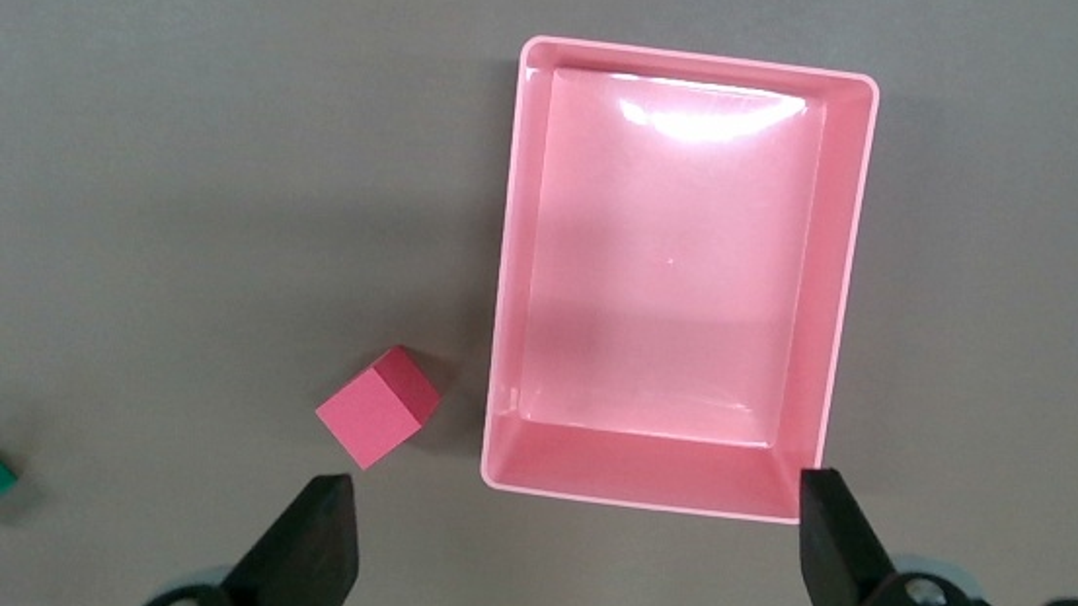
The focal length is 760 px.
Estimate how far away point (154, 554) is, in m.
0.66
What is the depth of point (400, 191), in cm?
61.2
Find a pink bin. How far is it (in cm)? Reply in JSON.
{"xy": [673, 275], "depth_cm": 61.3}
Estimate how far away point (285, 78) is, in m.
0.60
